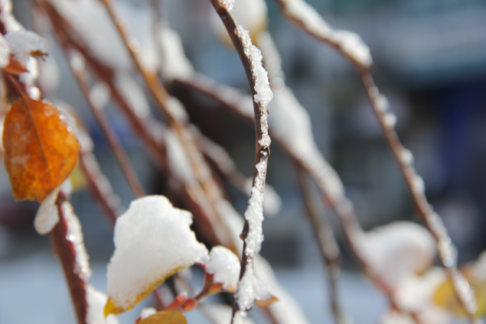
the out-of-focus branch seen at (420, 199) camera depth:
11in
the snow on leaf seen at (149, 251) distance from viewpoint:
7in
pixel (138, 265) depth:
7in
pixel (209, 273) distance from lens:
7in
